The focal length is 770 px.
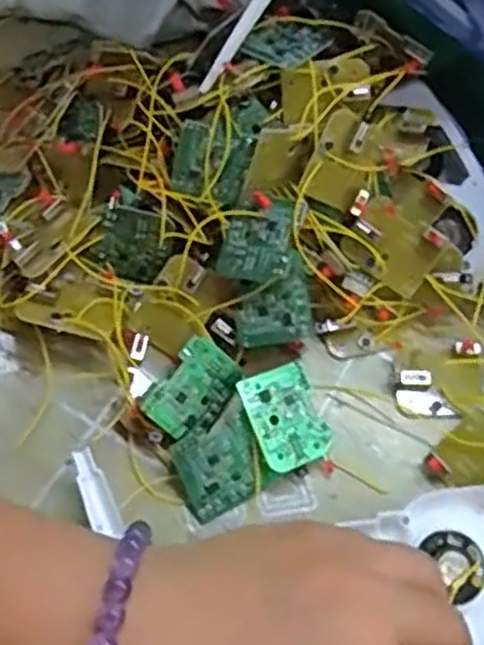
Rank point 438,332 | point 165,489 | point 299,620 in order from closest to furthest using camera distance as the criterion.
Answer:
1. point 299,620
2. point 165,489
3. point 438,332

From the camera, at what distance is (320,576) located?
0.827ft

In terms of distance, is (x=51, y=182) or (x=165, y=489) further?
(x=51, y=182)

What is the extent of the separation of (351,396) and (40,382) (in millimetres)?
140

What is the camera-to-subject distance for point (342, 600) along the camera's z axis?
245 mm

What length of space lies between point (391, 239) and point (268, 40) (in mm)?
111

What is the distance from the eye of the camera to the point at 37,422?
0.342m

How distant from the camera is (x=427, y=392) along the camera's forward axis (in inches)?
14.11

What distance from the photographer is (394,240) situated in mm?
357

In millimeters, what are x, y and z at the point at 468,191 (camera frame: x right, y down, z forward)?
(110, -63, 364)

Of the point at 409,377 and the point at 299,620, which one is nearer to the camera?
the point at 299,620

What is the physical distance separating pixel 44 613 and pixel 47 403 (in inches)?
4.01

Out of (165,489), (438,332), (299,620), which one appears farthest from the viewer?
(438,332)

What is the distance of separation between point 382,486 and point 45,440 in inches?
5.79

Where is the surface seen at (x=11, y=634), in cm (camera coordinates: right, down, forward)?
(-7.2, 9.7, 25.9)

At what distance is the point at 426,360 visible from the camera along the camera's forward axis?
0.364 meters

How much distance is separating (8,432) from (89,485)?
45mm

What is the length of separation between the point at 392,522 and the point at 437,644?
0.067 metres

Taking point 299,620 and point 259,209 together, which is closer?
point 299,620

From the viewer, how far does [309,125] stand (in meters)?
0.343

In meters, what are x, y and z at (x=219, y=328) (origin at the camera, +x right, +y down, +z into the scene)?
(-0.010, 0.002, 0.361)

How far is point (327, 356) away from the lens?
366 millimetres

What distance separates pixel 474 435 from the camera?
1.122 feet
